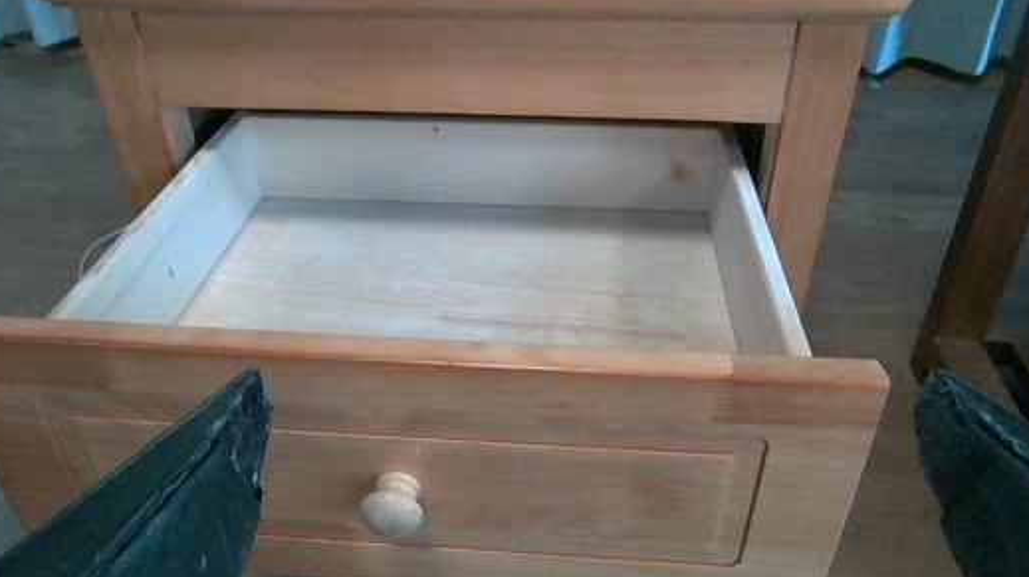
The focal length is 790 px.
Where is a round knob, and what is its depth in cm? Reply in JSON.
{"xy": [395, 506], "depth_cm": 31.4}
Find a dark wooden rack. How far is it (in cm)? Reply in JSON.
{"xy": [1016, 159], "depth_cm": 70.2}
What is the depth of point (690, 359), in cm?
29.3
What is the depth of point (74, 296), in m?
0.381
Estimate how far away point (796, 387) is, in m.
0.287
